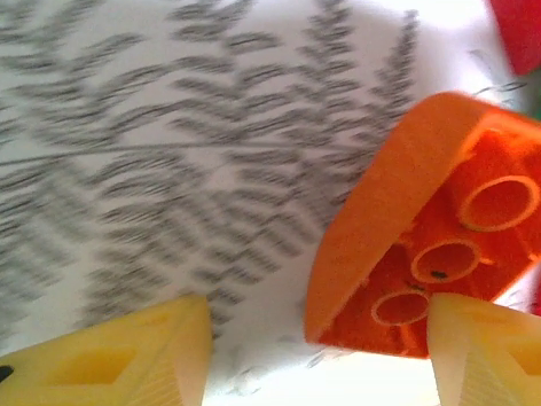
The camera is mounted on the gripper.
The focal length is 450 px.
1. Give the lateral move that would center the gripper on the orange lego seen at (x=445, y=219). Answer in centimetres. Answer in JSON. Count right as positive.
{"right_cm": 2.3}
